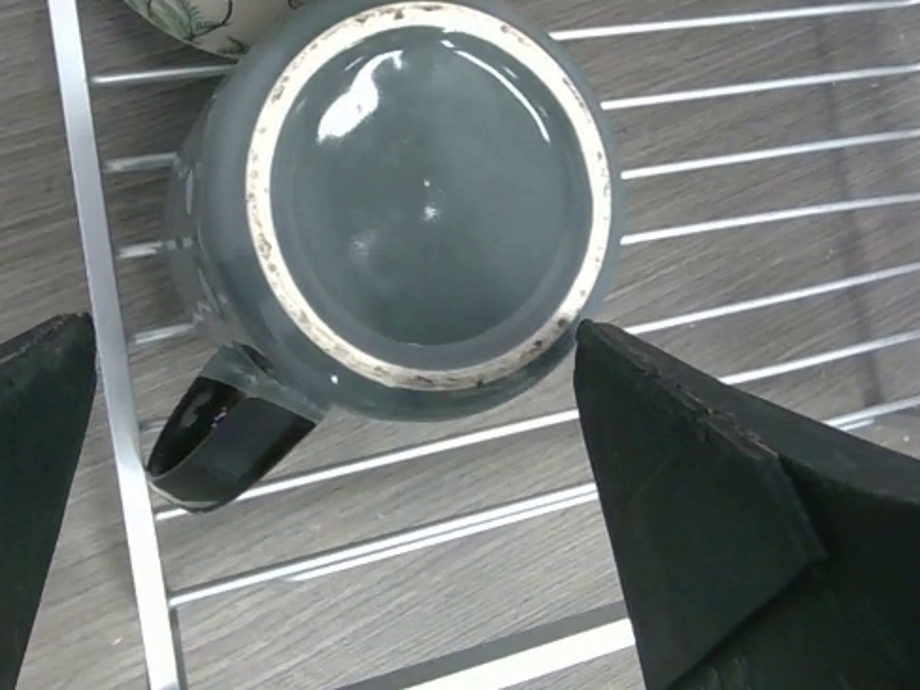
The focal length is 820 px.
What distance separates the rack at pixel [560, 643] from the camera? Answer in cm. Round it.
=> 19 cm or so.
Are the gripper and the dark grey mug at pixel [394, 208] aligned to within 3.1 cm? Reply YES or NO.
=> YES
Please report the left/right offset of the rack at pixel [560, 643] from the gripper. Answer in cm. Round it.
=> Should be 5 cm right.
